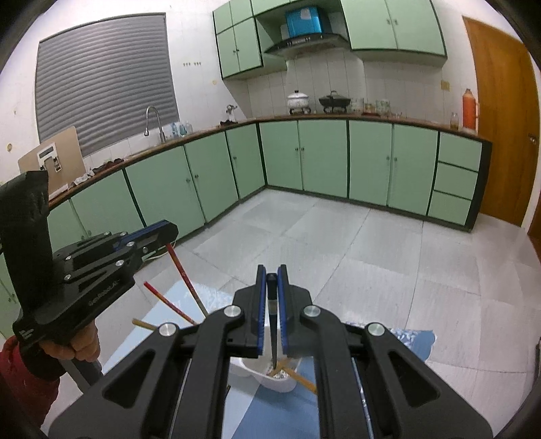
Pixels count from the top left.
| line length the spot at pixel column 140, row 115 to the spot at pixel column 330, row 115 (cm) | 170 |
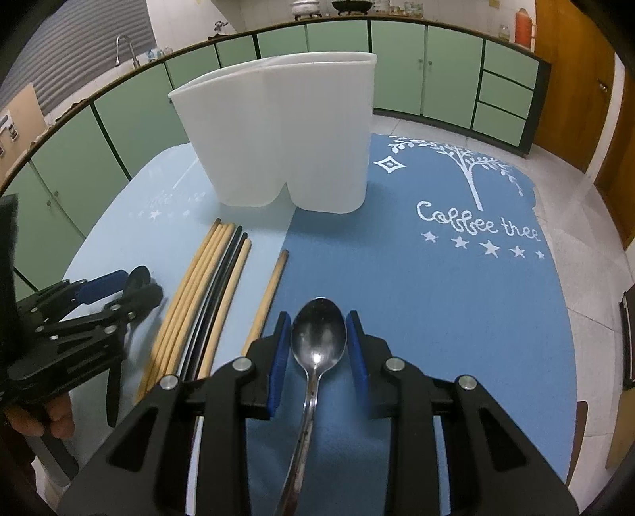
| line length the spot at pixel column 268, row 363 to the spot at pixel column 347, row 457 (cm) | 8 |
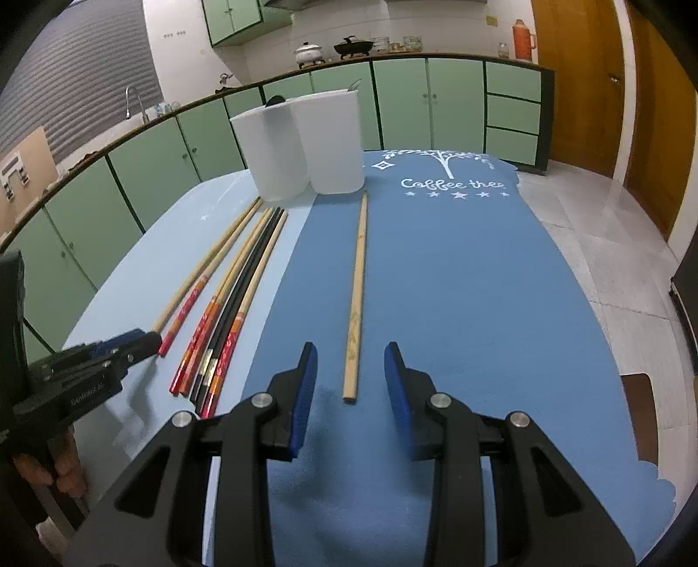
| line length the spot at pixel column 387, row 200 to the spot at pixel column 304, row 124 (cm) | 13 |
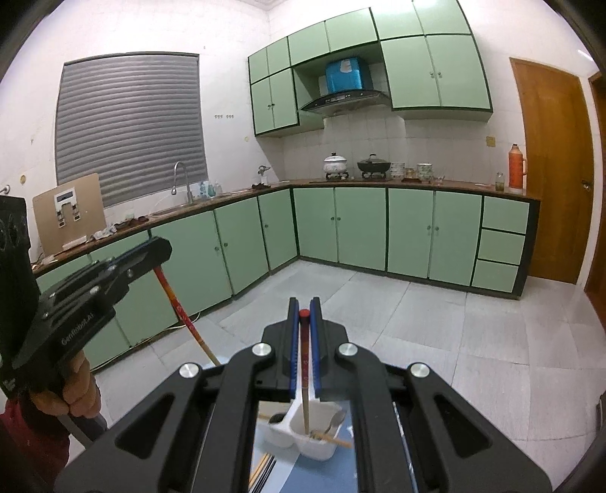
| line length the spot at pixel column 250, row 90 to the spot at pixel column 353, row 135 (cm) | 130 |
